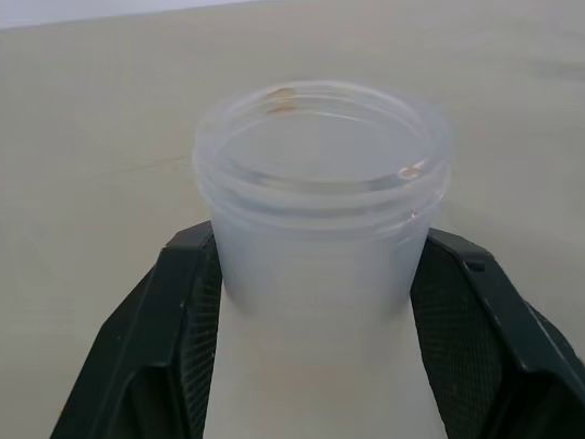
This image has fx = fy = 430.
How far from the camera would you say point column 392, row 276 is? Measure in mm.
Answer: 80 mm
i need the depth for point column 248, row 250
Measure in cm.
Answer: 7.7 cm
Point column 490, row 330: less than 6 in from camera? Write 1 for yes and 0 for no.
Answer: 1
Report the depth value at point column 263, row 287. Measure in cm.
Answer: 8.0 cm
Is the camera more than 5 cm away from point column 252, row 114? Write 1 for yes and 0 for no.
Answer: 1
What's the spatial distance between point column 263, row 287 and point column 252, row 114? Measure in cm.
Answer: 3.6 cm
